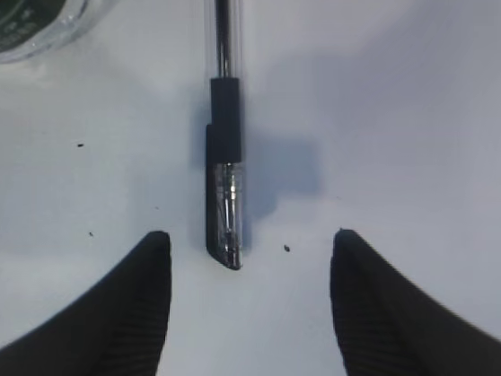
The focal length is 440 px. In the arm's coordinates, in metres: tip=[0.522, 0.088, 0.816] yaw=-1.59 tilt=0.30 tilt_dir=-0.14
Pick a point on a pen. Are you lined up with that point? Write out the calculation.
Pen: pixel (226, 126)
Where the gripper would land: (245, 228)
Error right in the picture ≈ -0.008 m
Error up in the picture ≈ 0.037 m
Picture right, in the arm's axes = (cos(yaw), sin(yaw)) = (cos(-1.59), sin(-1.59)) = (-0.019, -1.000)
Picture up, in the arm's axes = (-sin(yaw), cos(yaw)) = (1.000, -0.019)
Move = error right × picture right + error up × picture up = -0.008 × (-0.019, -1.000) + 0.037 × (1.000, -0.019) = (0.037, 0.007) m
Target = tip + move = (0.522, 0.088) + (0.037, 0.007) = (0.559, 0.095) m
Length of the move = √(0.037² + 0.007²) = 0.038 m
Lined up (within 0.02 m)? 0.038 ≥ 0.02, so no
